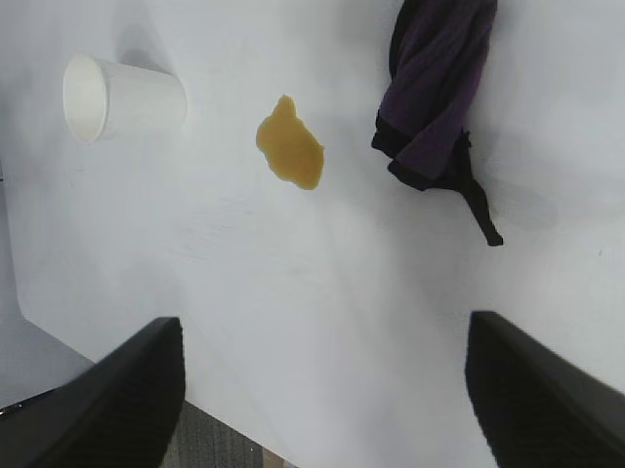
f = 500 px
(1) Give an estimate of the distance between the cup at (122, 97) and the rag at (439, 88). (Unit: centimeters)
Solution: The Euclidean distance from the cup at (122, 97) to the rag at (439, 88) measures 25.0 centimeters.
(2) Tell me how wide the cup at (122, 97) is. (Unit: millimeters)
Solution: The breadth of the cup at (122, 97) is about 57 millimeters.
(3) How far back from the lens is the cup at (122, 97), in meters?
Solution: Looking through the camera, the cup at (122, 97) is about 0.389 meters away.
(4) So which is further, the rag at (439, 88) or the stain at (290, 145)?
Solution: Depth comparison of the rag at (439, 88) and the stain at (290, 145): the farther is the stain.
